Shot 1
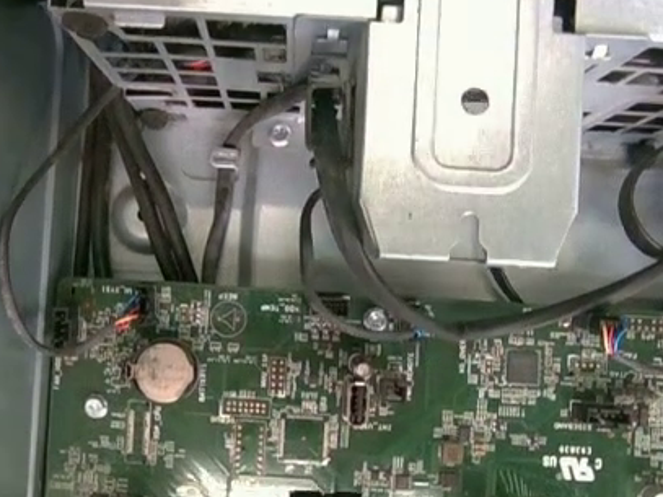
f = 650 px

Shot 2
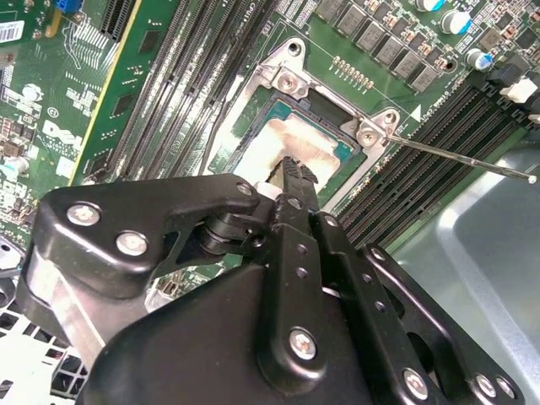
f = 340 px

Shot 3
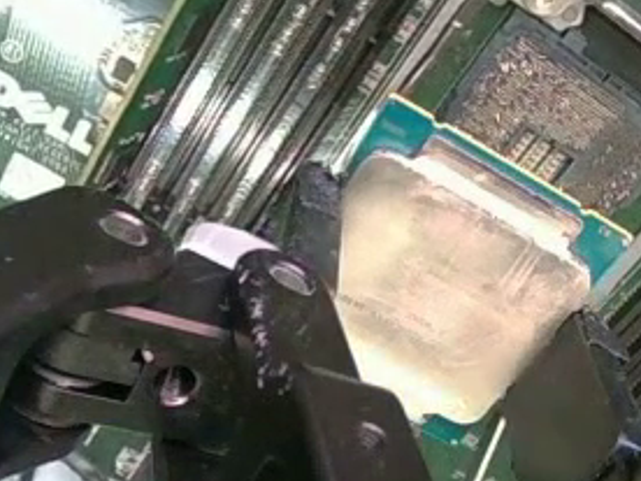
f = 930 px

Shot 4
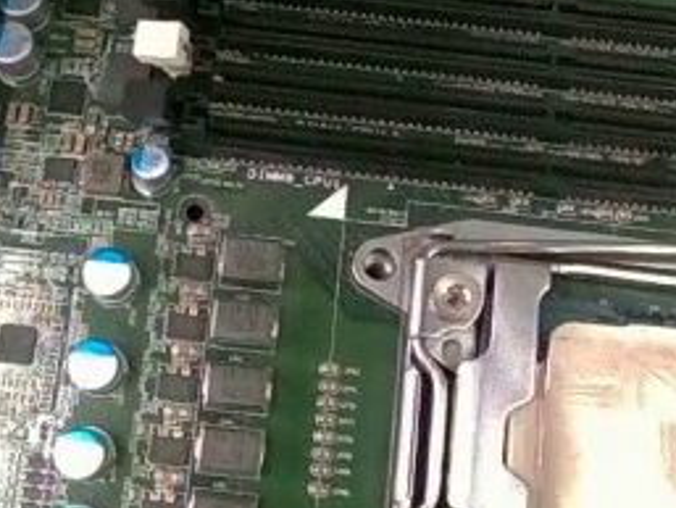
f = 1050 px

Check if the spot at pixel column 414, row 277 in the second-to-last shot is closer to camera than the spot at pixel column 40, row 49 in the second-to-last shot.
yep
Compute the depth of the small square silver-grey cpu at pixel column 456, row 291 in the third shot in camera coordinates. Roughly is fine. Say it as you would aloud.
fifteen centimetres
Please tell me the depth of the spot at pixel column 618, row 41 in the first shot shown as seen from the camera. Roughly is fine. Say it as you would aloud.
fifteen centimetres
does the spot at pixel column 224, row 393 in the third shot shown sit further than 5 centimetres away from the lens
yep
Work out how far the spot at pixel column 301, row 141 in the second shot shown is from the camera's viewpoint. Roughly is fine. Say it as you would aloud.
sixteen centimetres
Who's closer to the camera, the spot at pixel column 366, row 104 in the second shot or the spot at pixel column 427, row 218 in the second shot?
the spot at pixel column 366, row 104 in the second shot
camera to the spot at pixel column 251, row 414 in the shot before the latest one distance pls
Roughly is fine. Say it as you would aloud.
ten centimetres
